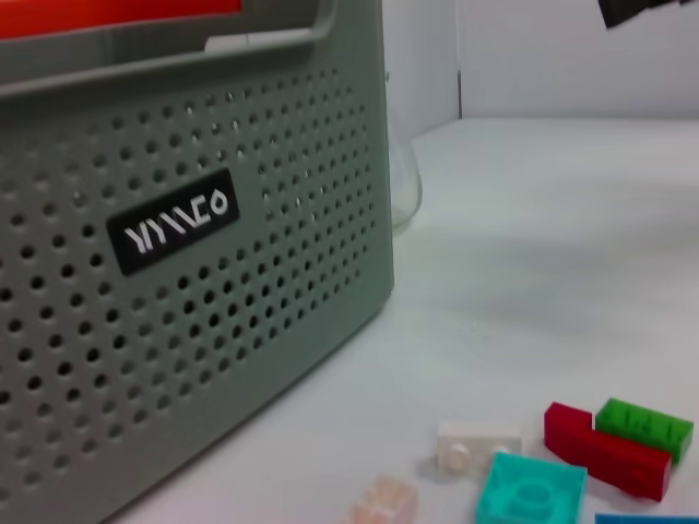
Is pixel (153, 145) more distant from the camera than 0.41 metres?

No

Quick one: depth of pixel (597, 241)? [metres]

Somewhere near 0.461 metres.

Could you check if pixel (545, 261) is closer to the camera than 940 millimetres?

Yes

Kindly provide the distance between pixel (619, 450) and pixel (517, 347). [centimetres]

Roughly 10.3 centimetres.

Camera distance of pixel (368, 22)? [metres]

Roughly 0.328 metres.

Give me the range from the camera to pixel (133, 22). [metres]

Estimated at 0.473 metres.

